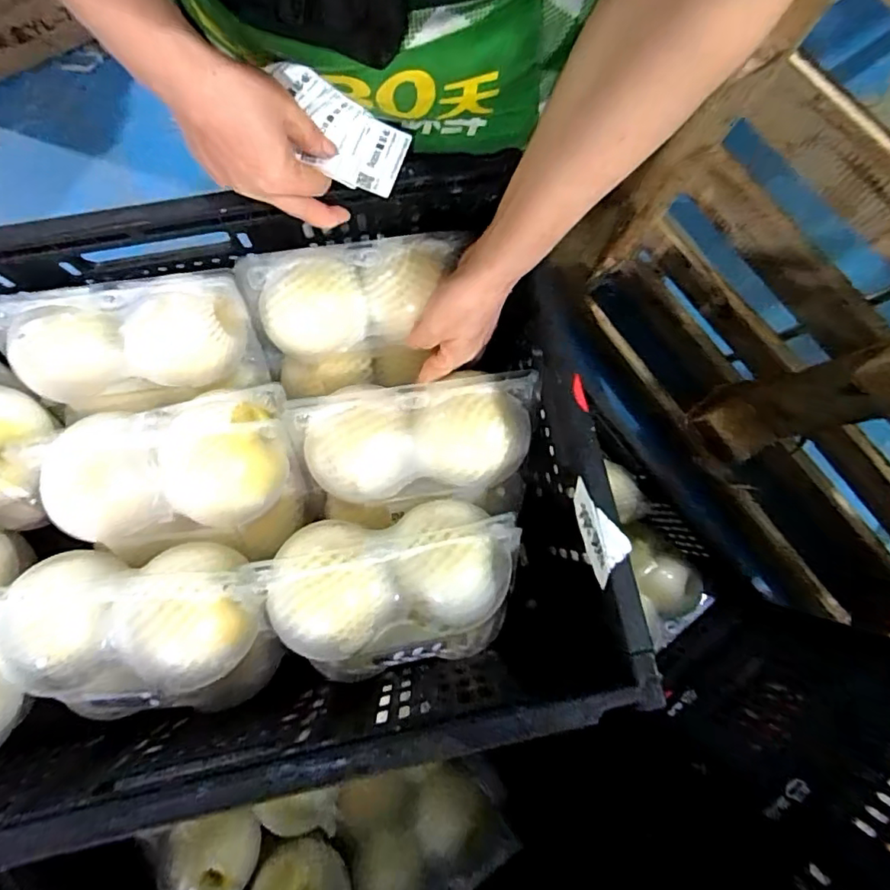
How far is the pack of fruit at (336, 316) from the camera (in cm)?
48.7
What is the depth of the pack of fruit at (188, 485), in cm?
45.4
